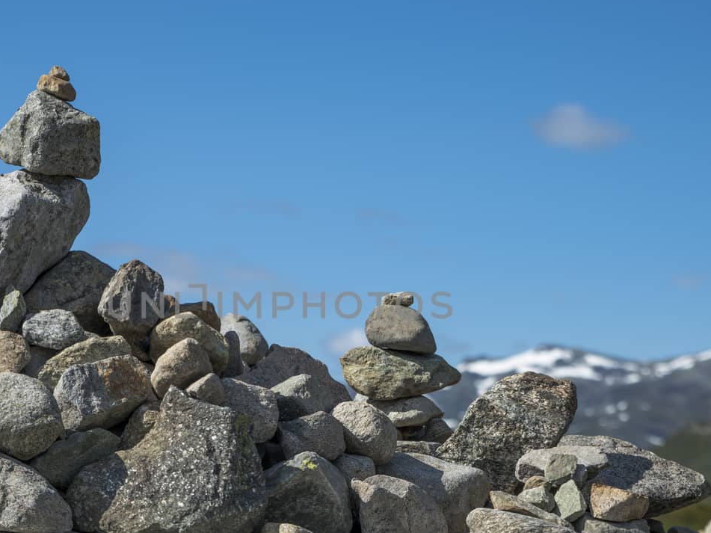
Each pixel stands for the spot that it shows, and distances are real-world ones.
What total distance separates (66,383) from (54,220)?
2.36 meters

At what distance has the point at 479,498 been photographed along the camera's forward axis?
9.89m

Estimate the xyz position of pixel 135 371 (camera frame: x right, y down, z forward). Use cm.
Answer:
(-195, 93, 881)

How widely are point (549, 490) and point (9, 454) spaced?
16.0 feet

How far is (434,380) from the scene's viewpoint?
1188 centimetres

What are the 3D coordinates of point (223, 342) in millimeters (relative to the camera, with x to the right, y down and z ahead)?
(-1313, 750, 9939)

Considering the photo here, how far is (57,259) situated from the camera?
34.6 ft

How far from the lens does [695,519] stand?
38959 mm

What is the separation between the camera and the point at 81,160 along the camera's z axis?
10.5 meters

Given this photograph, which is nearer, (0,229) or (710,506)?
(0,229)

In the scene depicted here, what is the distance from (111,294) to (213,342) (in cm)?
108

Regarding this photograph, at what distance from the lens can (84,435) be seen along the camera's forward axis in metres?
8.46

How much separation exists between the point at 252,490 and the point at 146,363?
199cm

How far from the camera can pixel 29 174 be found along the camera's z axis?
10.5 metres

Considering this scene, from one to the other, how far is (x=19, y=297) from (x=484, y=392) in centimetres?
481

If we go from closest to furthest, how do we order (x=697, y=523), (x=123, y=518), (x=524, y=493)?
(x=123, y=518)
(x=524, y=493)
(x=697, y=523)

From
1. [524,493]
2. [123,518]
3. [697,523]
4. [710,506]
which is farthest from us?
[710,506]

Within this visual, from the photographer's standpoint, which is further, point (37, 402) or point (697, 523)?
point (697, 523)

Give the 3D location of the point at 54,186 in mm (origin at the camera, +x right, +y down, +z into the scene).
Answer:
(-3164, -845, 10470)

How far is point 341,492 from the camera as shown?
8984 millimetres

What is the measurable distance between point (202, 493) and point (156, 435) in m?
0.73

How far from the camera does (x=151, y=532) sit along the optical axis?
806 cm

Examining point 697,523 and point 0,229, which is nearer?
point 0,229
